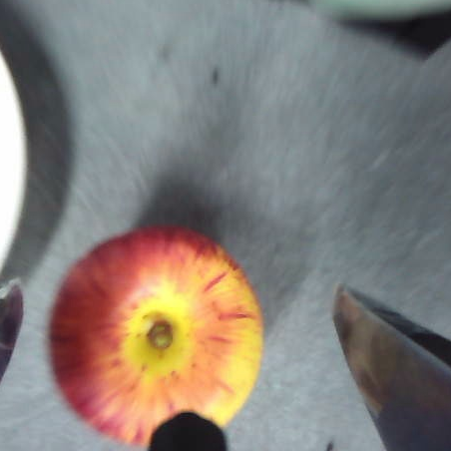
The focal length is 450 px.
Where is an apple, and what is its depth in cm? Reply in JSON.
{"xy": [156, 335], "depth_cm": 13.3}
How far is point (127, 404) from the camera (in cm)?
12.8
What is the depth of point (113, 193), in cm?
19.8
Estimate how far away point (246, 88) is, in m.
0.20
